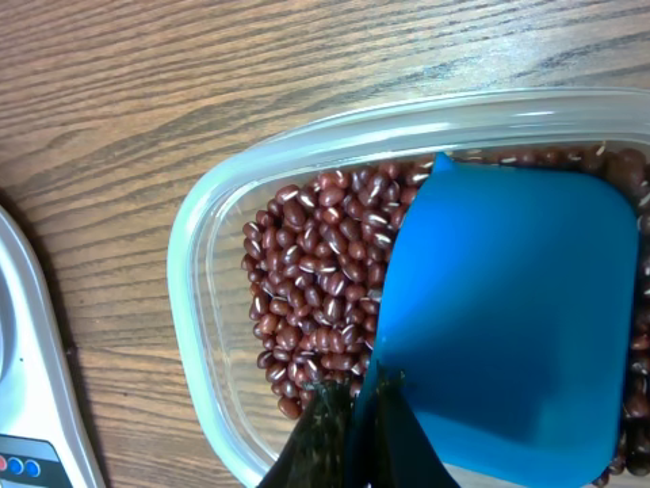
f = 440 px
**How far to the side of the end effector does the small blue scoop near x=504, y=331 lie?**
right 3.0 centimetres

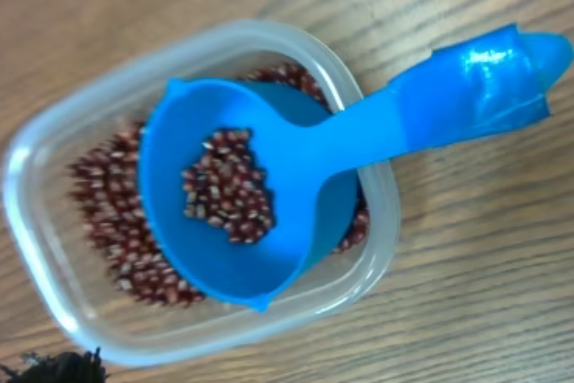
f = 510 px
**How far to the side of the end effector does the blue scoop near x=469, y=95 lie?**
right 3.1 centimetres

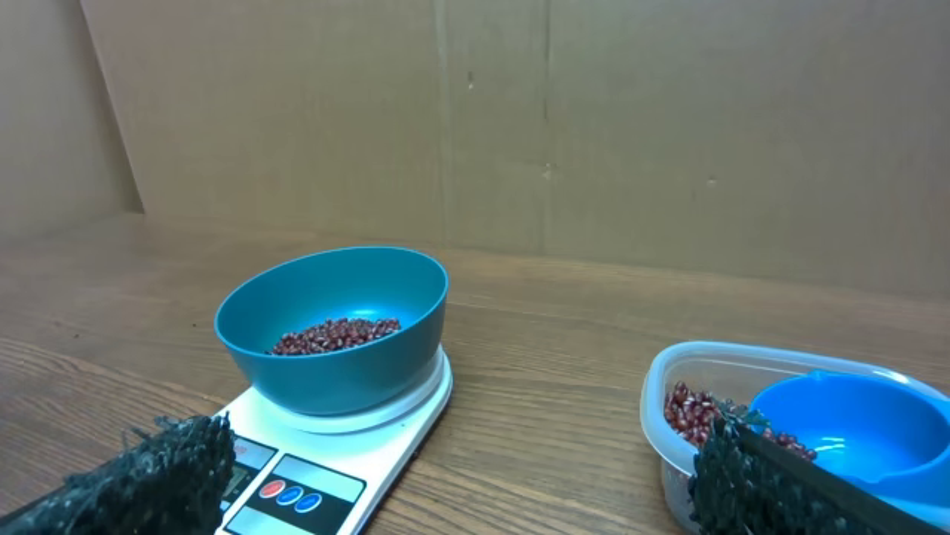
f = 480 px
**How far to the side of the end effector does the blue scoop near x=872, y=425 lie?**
right 23.0 centimetres

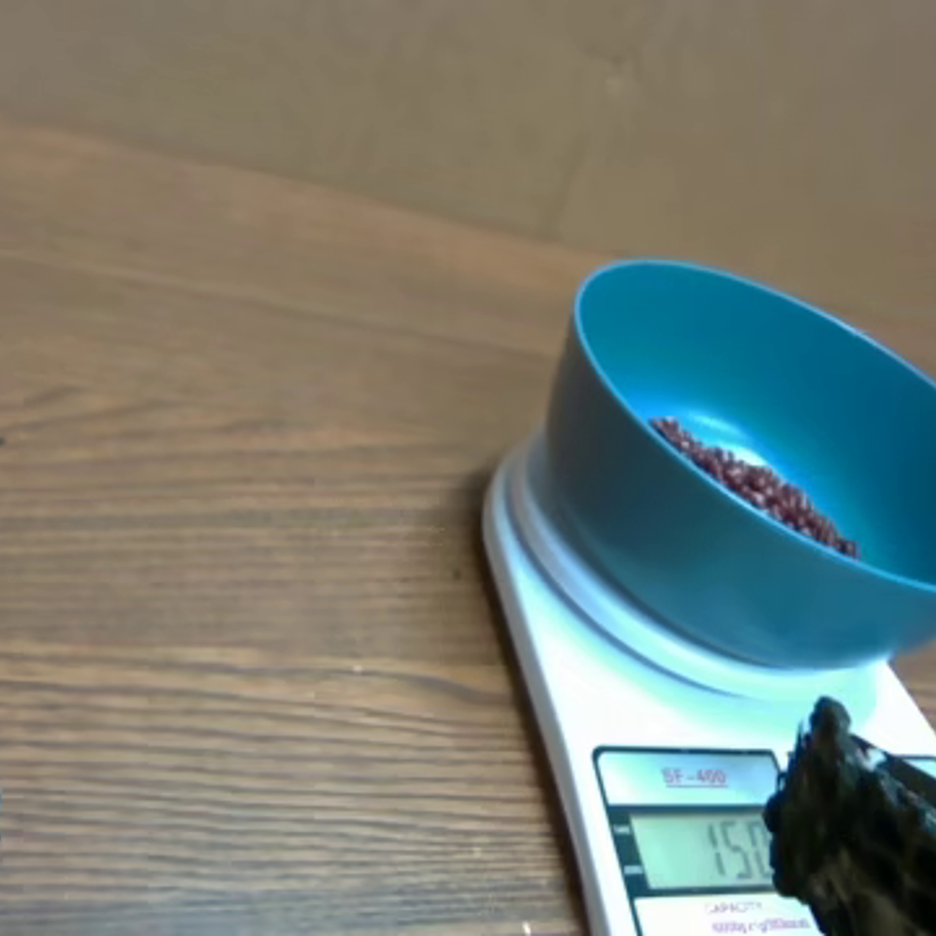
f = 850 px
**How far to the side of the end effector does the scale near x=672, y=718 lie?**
right 8.6 centimetres

